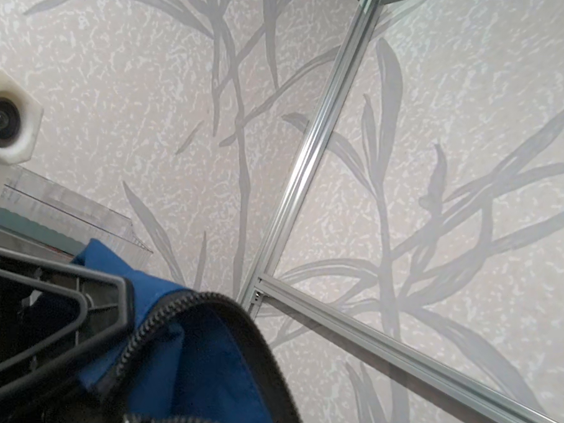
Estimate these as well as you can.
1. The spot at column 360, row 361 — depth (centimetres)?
Estimated at 69.8 centimetres.
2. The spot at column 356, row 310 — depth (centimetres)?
Estimated at 73.3 centimetres.
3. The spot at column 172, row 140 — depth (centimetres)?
Estimated at 70.3 centimetres.
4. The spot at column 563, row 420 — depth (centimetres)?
Estimated at 54.8 centimetres.
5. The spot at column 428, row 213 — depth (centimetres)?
Estimated at 72.0 centimetres.
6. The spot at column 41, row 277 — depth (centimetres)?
Estimated at 11.2 centimetres.
